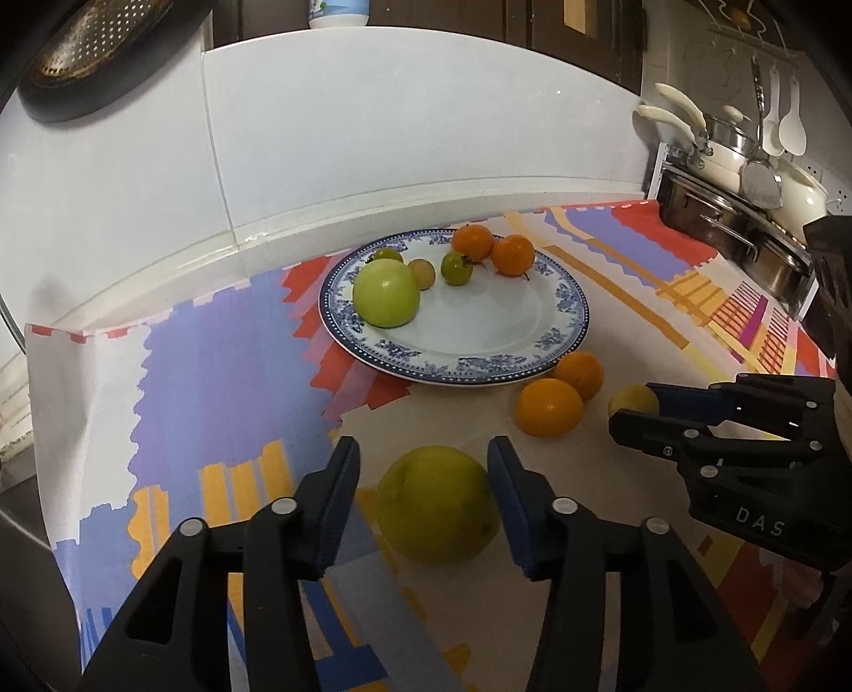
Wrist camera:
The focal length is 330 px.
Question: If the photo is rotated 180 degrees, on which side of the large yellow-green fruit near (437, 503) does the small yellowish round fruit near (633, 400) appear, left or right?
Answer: Left.

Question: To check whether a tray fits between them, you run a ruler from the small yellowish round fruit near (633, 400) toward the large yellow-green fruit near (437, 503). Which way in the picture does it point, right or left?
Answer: Left.

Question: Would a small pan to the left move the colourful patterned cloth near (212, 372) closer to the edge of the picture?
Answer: No.

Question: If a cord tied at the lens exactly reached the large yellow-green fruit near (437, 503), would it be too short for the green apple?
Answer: Yes.

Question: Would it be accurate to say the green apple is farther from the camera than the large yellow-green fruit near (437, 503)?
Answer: Yes.

